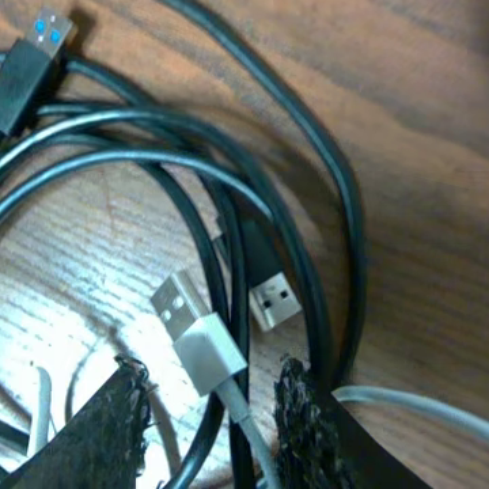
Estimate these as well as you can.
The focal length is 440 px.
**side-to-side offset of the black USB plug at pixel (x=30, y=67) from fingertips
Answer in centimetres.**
5.3 to the left

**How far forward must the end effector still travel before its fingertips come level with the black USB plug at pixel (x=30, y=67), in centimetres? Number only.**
7.3

